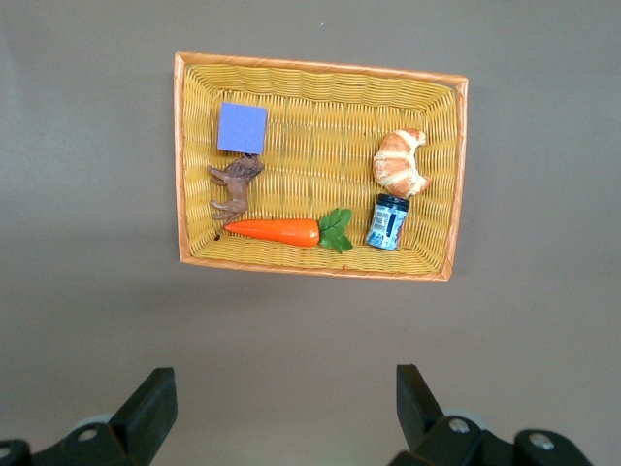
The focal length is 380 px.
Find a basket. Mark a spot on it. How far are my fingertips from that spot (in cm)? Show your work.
Where the fingertips would meet: at (287, 371), depth ≈ 16.4 cm
Basket: at (331, 112), depth ≈ 56.0 cm
Forward = object depth − fingertip depth = 56.0 − 16.4 = 39.6 cm
Right of the fingertips ≈ 3.9 cm
Down from the fingertips ≈ -24.2 cm
Distance = √(forward² + right² + down²) = √(39.6² + 3.9² + (-24.2)²) = 46.6 cm
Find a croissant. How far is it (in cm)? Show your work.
Pixel: (395, 172)
Edges: (396, 131), (405, 197)
Size in pixels = √((405 − 396)² + (197 − 131)²) = 67 px
Real size ≈ 9.4 cm
Distance = focal length × real size ÷ size in pixels = 380 × 9.4 ÷ 67 = 53.3 cm
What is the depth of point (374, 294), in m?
0.608
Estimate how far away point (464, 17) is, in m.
0.549
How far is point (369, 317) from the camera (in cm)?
61.4
